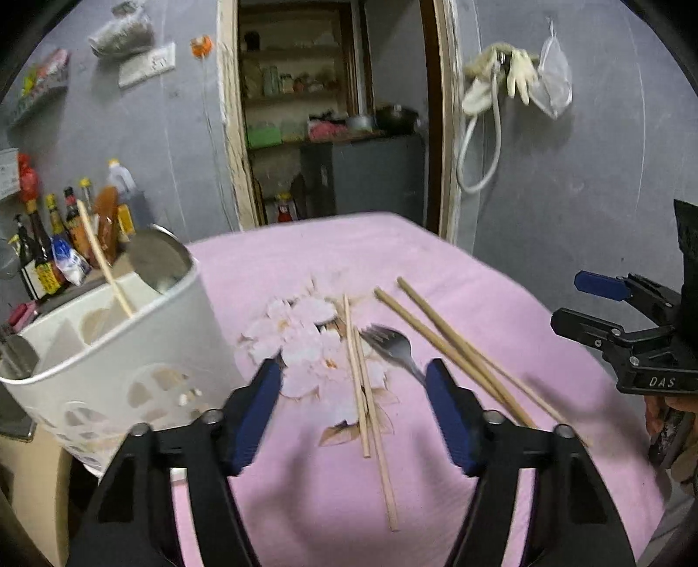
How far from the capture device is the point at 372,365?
22.0 centimetres

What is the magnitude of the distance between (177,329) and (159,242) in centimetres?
4.3

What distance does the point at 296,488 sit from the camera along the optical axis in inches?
5.23

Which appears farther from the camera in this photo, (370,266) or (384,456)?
(370,266)

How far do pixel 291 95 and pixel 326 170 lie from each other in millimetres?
1024

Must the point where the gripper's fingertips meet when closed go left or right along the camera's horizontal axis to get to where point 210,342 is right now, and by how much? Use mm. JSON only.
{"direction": "left", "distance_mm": 69}

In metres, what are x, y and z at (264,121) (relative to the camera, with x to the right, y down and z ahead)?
(-0.627, -1.262, 1.585)

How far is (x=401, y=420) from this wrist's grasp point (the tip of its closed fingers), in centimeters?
7.9

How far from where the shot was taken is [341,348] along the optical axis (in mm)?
236

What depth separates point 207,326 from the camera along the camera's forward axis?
117 millimetres

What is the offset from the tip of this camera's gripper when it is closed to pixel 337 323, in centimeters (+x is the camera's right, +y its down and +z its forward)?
(-1.2, -0.6, 13.6)

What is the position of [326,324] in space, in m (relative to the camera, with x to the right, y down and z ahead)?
(-0.023, 0.029, 0.264)

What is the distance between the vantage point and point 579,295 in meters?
0.582

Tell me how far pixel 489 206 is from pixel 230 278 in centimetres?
91.6

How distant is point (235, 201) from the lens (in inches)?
26.32

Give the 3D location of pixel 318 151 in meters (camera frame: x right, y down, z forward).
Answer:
(-0.150, -0.672, 1.128)

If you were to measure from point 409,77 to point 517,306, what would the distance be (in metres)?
1.392

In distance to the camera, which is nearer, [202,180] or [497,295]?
[497,295]

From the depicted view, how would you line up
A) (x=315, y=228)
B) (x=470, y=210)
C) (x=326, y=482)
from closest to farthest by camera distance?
(x=326, y=482)
(x=315, y=228)
(x=470, y=210)

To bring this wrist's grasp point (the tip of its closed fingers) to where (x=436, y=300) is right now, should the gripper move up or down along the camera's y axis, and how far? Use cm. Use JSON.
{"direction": "up", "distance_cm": 2.8}

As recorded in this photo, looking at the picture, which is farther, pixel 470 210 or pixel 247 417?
pixel 470 210

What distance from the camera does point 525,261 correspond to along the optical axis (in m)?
0.775

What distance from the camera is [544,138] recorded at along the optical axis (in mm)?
531

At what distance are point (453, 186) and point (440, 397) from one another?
94.6cm

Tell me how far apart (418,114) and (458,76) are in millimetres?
476

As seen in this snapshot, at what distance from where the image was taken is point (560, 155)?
1.664 ft

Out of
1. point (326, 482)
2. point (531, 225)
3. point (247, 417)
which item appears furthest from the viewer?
point (531, 225)
